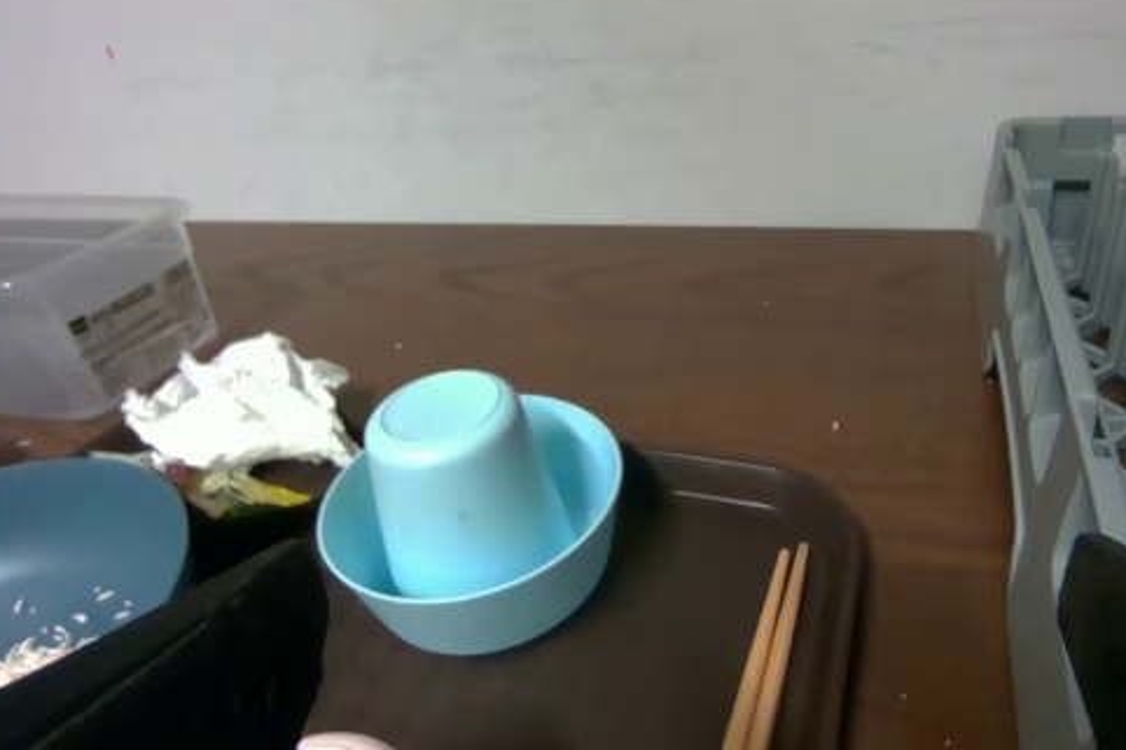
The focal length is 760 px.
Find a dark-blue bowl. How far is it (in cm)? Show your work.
Pixel: (61, 531)
Endpoints: (28, 463), (70, 631)
Size in the image = sqrt((70 - 28)^2 + (631 - 463)^2) = 173 px
Real size: about 7.7 cm
Distance = focal length * real size / size in the image = 760 * 7.7 / 173 = 33.8 cm
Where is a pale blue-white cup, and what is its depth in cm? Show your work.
Pixel: (473, 515)
Endpoints: (424, 380), (492, 584)
Size in the image = sqrt((492 - 424)^2 + (584 - 380)^2) = 215 px
Real size: about 8.0 cm
Distance = focal length * real size / size in the image = 760 * 8.0 / 215 = 28.3 cm
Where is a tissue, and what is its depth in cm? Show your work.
Pixel: (244, 412)
Endpoints: (122, 408), (332, 398)
Size in the image = sqrt((332 - 122)^2 + (408 - 398)^2) = 210 px
Real size: about 11.1 cm
Distance = focal length * real size / size in the image = 760 * 11.1 / 210 = 40.2 cm
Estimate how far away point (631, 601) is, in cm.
30.5
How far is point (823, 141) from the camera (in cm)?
58.2
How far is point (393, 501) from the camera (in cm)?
26.5
